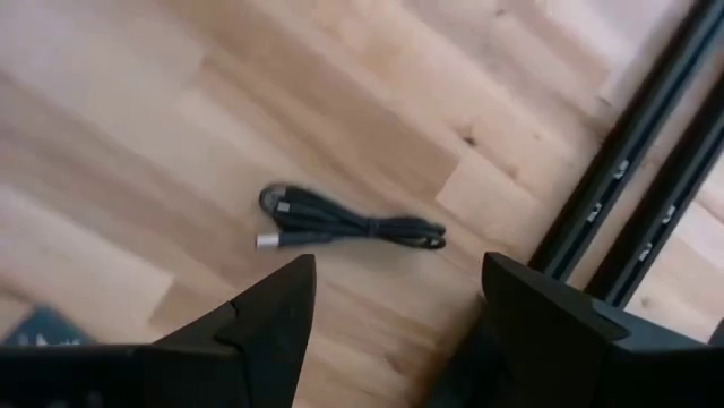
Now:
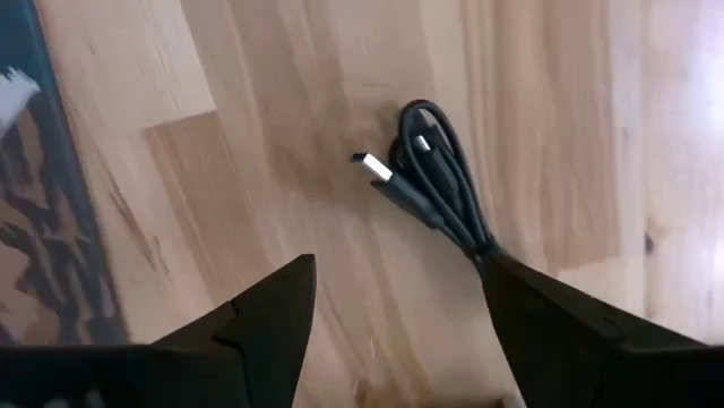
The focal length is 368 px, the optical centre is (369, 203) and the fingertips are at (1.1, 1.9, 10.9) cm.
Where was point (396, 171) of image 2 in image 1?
[282, 231]
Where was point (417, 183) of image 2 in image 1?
[298, 228]
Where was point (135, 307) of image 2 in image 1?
out of view
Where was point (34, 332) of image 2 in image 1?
out of view
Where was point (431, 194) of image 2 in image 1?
[310, 227]
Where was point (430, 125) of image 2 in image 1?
[283, 194]
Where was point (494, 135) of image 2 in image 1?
[321, 163]
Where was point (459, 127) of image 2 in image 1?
[299, 176]
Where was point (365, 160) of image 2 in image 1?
[259, 241]
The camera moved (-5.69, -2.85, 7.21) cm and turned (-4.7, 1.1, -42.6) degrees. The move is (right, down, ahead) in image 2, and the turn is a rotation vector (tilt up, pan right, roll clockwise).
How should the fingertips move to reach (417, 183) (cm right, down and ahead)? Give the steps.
Same point in image 1: (298, 228)
Lens distortion: small
Without the rotation = (298, 228) rotated by (4.7, -1.1, 42.6) degrees = (304, 143)
Shift in x = 304 - 417 = -113 px
Pixels from centre = 304 - 369 = -65 px
Depth = (focal length · move right - pixels from centre · move ahead) / shift = (368 · (-5.69) - (-65) · 7.21) / (-113) = (-2093.92 - (-468.65)) / (-113) = -1625.27 / (-113) = 14.4 cm
Right of the camera = (x - centre x) · depth / focal length = (417 - 369) · 14.4 / 368 = 1.9 cm
Down from the camera = (y - centre y) · depth / focal length = (183 - 203) · 14.4 / 368 = -0.8 cm
Offset = (right, down, depth) - fingertips = (1.9, -0.8, 14.4) - (1.1, 1.9, 10.9) = (0.8, -2.7, 3.5) cm
Would closing now pinch that exact spot? no
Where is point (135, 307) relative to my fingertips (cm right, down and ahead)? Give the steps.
Same point in image 1: out of view, so can't triangulate
Estimated depth ≈ 16.9 cm
Right of the camera ≈ -10.9 cm
Down from the camera ≈ 4.8 cm
Offset = (right, down, depth) - fingertips = (-10.9, 4.8, 16.9) - (1.1, 1.9, 10.9) = (-12.0, 2.9, 6.0) cm
Would closing now pinch that exact spot? no
